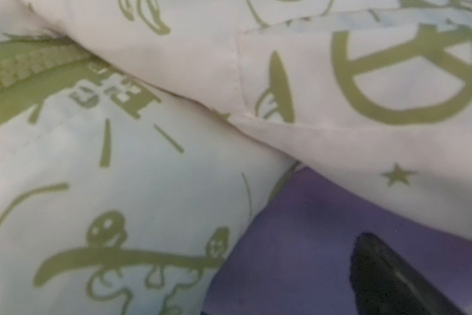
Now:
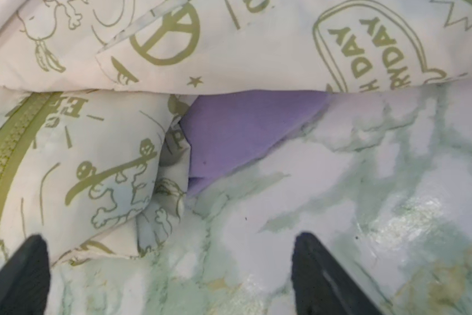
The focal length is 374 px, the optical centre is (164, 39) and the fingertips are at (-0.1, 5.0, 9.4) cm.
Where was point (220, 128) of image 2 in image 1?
[284, 252]
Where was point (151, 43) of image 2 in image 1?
[372, 63]
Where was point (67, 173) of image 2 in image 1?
[72, 216]
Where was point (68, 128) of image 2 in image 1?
[112, 128]
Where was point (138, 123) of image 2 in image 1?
[230, 192]
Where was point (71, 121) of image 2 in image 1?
[121, 116]
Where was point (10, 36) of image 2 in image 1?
out of view
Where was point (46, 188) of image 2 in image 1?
[11, 222]
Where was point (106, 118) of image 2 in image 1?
[187, 153]
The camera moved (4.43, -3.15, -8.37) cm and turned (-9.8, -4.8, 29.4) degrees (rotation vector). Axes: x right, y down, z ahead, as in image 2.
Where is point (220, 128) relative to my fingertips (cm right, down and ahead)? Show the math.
Same point in image 1: (284, 252)
Lens distortion: small
Without the rotation = (284, 252) rotated by (9.8, 4.8, -29.4) degrees = (382, 94)
Parallax in x = 382 - 220 = 162 px
Pixels from centre = 382 - 164 = 218 px
Depth = (focal length * move right - pixels from centre * move ahead) / parallax = (374 * 4.43 - 218 * (-8.37)) / 162 = (1656.82 - (-1824.66)) / 162 = 3481.48 / 162 = 21.5 cm
Right of the camera: about 3.2 cm
Down from the camera: about 4.8 cm
Offset = (right, down, depth) - fingertips = (3.2, 4.8, 21.5) - (-0.1, 5.0, 9.4) = (3.3, -0.2, 12.1) cm
Would closing now pinch that exact spot? no
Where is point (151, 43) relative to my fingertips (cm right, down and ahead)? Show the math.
Same point in image 1: (372, 63)
Lens distortion: small
Without the rotation = (372, 63) rotated by (9.8, 4.8, -29.4) degrees = (387, -121)
Parallax in x = 387 - 151 = 236 px
Pixels from centre = 387 - 164 = 223 px
Depth = (focal length * move right - pixels from centre * move ahead) / parallax = (374 * 4.43 - 223 * (-8.37)) / 236 = (1656.82 - (-1866.51)) / 236 = 3523.33 / 236 = 14.9 cm
Right of the camera = (x - centre x) * depth / focal length = (151 - 164) * 14.9 / 374 = -0.5 cm
Down from the camera = (y - centre y) * depth / focal length = (43 - 39) * 14.9 / 374 = 0.2 cm
Offset = (right, down, depth) - fingertips = (-0.5, 0.2, 14.9) - (-0.1, 5.0, 9.4) = (-0.4, -4.8, 5.5) cm
Would closing now pinch that exact spot? no
